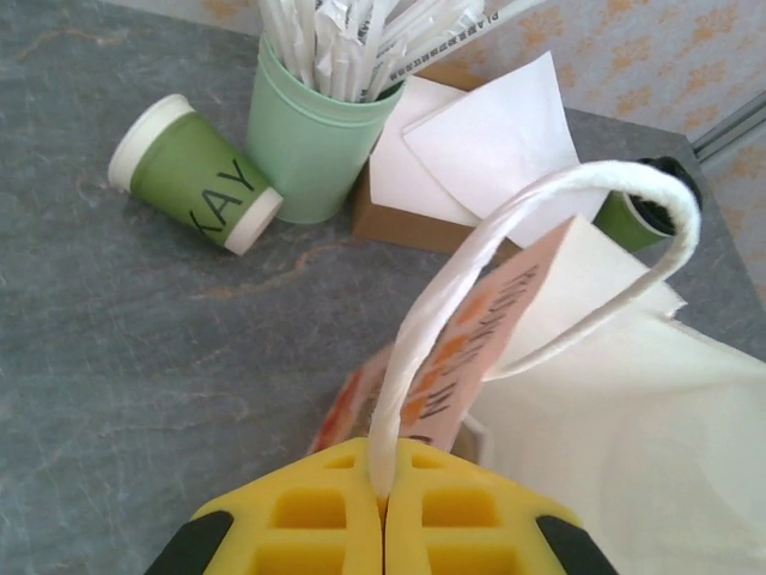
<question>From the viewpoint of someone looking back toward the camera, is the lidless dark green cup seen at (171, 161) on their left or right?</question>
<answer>right</answer>
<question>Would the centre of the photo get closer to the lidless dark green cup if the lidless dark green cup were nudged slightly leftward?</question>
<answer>no</answer>
